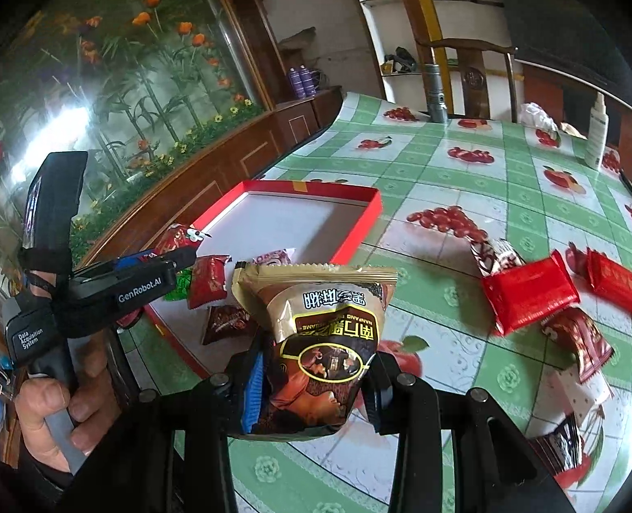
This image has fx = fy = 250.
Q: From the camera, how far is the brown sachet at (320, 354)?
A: 8.5 centimeters.
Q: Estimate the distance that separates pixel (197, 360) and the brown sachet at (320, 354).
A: 18.4 centimeters.
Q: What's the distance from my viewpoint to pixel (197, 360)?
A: 21.1 centimeters.
